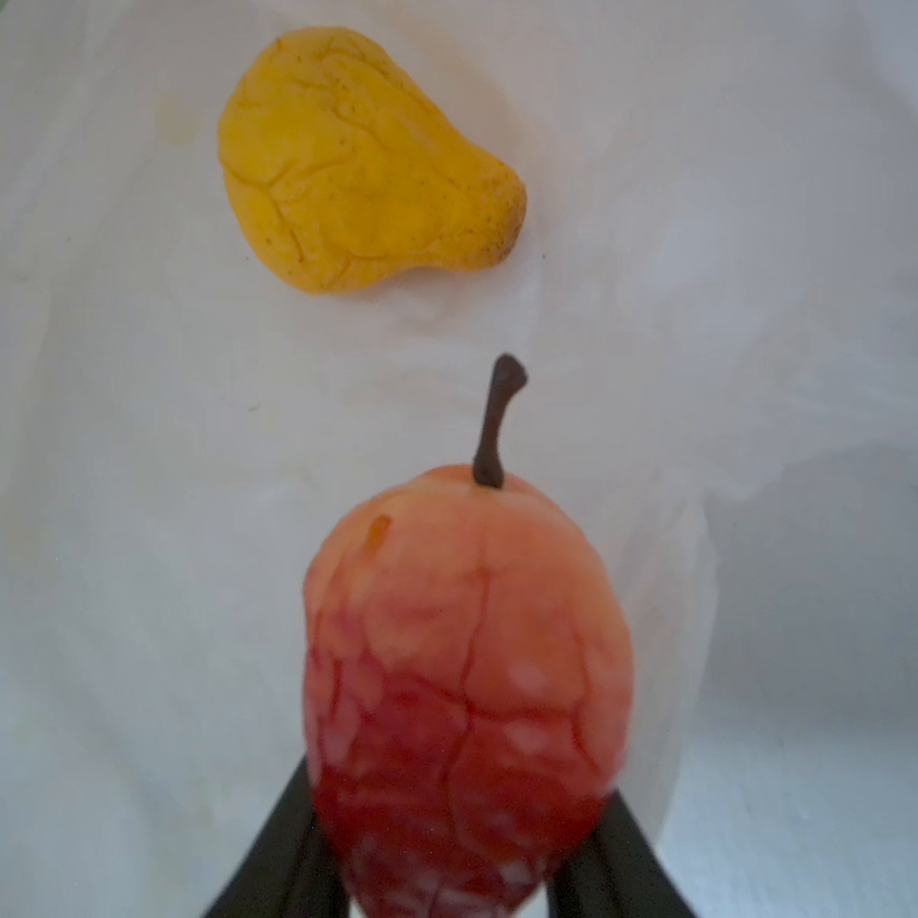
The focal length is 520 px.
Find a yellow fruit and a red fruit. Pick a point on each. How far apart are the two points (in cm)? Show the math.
Yellow fruit: at (368, 160), depth ≈ 13.3 cm
Red fruit: at (466, 671), depth ≈ 6.1 cm
Difference across the image ≈ 9.4 cm
Depth difference = 13.3 − 6.1 = 7.2 cm
Straight-line distance = √(difference across the image² + depth difference²) = √(9.4² + 7.2²) = 11.8 cm
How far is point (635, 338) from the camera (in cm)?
14.9
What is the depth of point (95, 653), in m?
0.20
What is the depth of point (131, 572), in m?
0.20
